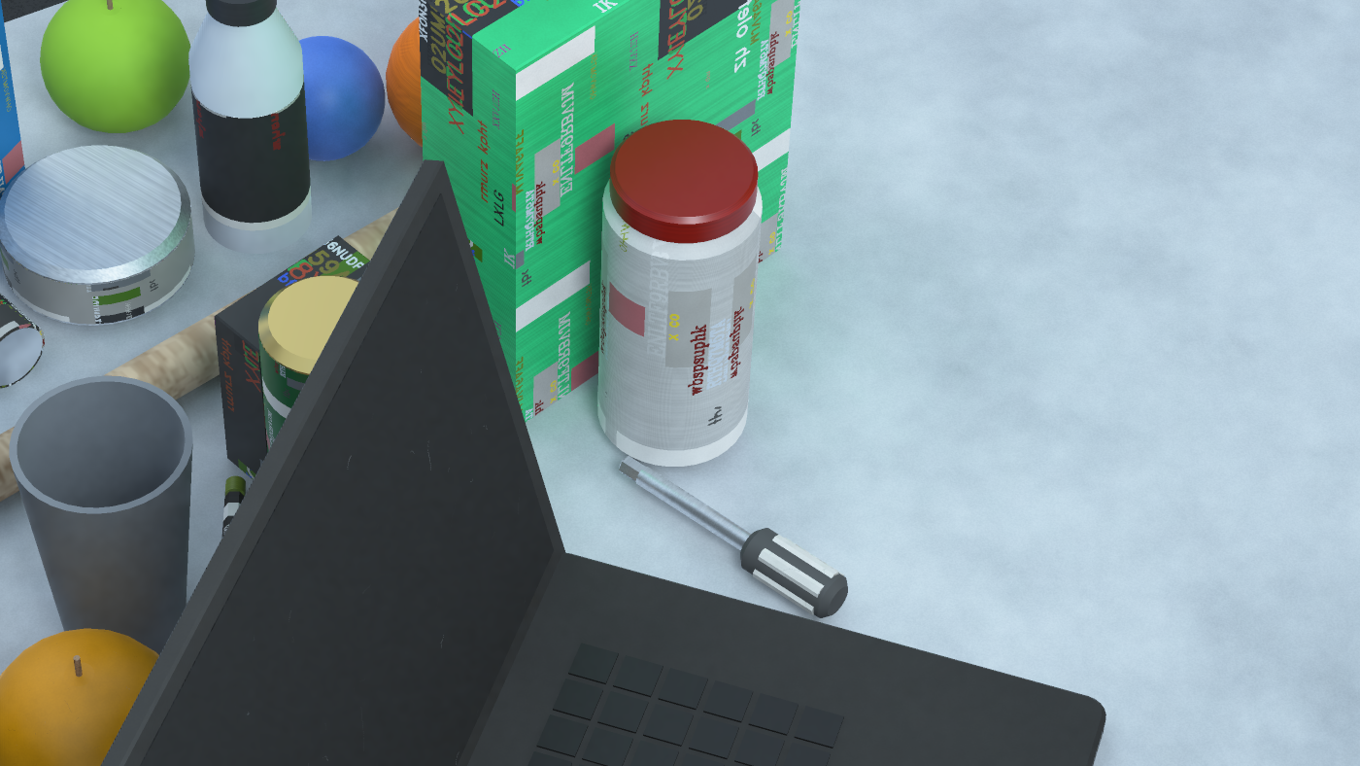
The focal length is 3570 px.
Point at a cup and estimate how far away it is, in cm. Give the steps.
Location: (105, 467)
Endpoints: (93, 628), (103, 377)
Size in pixels = √((103 − 93)² + (628 − 377)²) = 251 px
Physical size ≈ 10.1 cm
Distance from the camera = focal length × physical size ÷ size in pixels = 3570 × 10.1 ÷ 251 = 143.7 cm
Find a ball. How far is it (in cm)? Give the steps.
Location: (339, 97)
Endpoints: (339, 38), (349, 154)
Size in pixels = √((349 − 339)² + (154 − 38)²) = 116 px
Physical size ≈ 5.3 cm
Distance from the camera = focal length × physical size ÷ size in pixels = 3570 × 5.3 ÷ 116 = 163.1 cm
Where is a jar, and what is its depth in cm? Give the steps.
Location: (678, 292)
Endpoints: (600, 291), (754, 295)
Size in pixels = √((754 − 600)² + (295 − 291)²) = 154 px
Physical size ≈ 6.3 cm
Distance from the camera = focal length × physical size ÷ size in pixels = 3570 × 6.3 ÷ 154 = 146.0 cm
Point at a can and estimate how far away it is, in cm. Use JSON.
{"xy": [96, 235], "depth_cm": 155.7}
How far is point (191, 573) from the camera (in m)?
1.48
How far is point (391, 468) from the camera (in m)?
1.31
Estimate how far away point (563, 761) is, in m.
1.41
